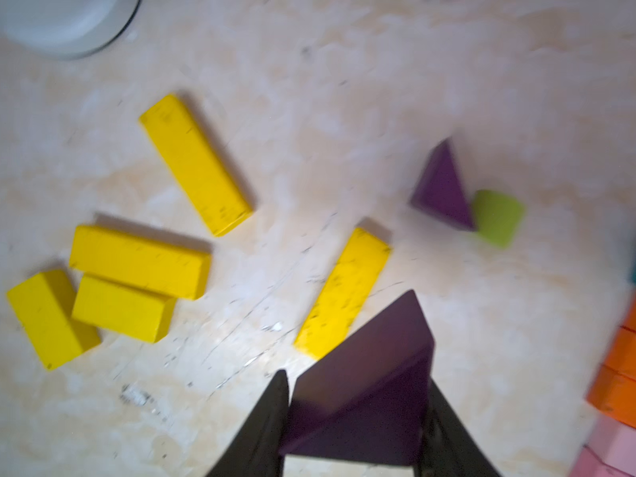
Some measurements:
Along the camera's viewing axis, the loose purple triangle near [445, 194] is 16.2 centimetres out.
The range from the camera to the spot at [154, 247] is 19.1 centimetres.
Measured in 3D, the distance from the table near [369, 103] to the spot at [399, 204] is 7.1 centimetres.
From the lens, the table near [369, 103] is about 19.0 centimetres away.
